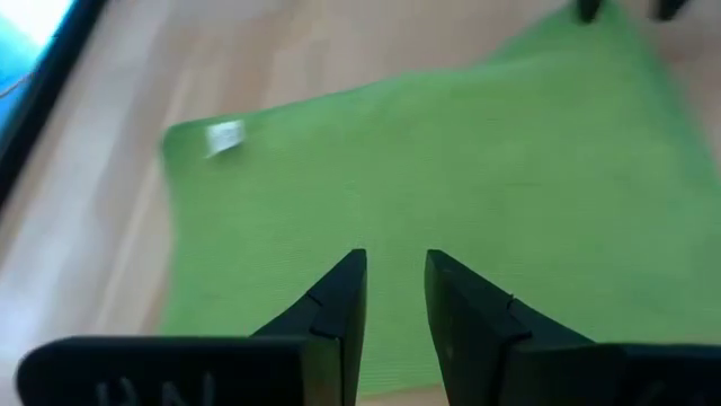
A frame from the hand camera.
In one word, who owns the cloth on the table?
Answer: Unknown; the photo can't tell.
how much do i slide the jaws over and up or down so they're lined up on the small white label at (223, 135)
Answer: Left: 11.8cm, then up: 1.2cm.
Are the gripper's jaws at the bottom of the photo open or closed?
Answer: Slightly open
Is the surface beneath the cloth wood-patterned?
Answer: Yes, it is.
